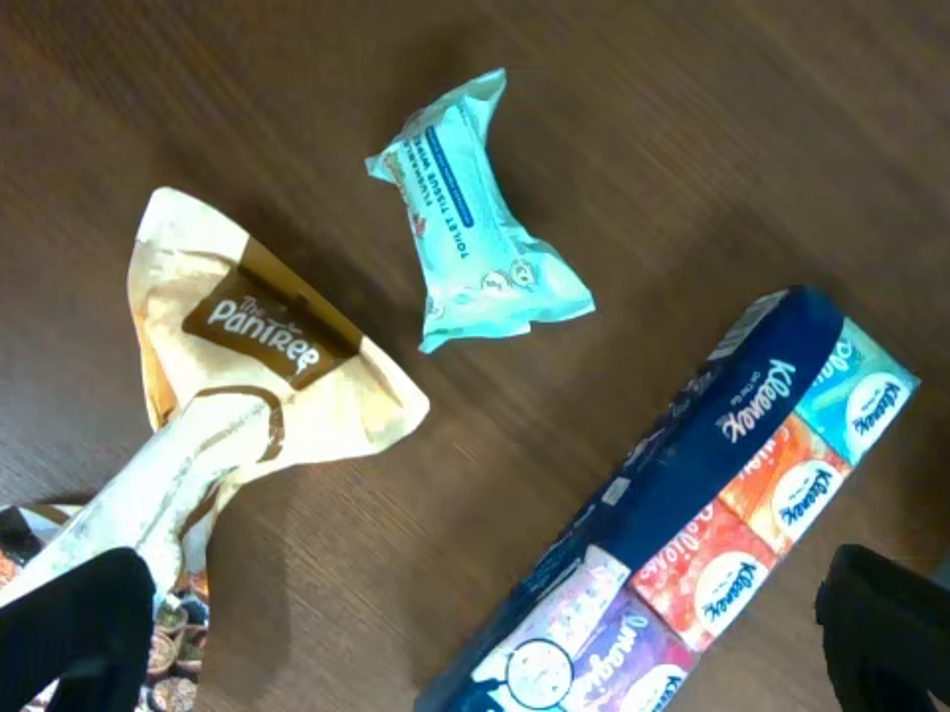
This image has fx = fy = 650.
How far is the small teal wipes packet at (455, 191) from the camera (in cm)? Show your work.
True span ≈ 10.9 cm
Edges: (423, 110), (511, 335)
Span in the image = √((511 − 423)² + (335 − 110)²) = 242 px
Depth = focal length × true span ÷ span in the image = 650 × 10.9 ÷ 242 = 29.3 cm
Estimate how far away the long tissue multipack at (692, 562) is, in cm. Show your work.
True span ≈ 7.9 cm
Edges: (602, 486), (744, 606)
Span in the image = √((744 − 602)² + (606 − 486)²) = 186 px
Depth = focal length × true span ÷ span in the image = 650 × 7.9 ÷ 186 = 27.6 cm
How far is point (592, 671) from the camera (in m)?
0.26
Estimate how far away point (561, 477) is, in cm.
32.5
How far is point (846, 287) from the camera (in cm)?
35.8
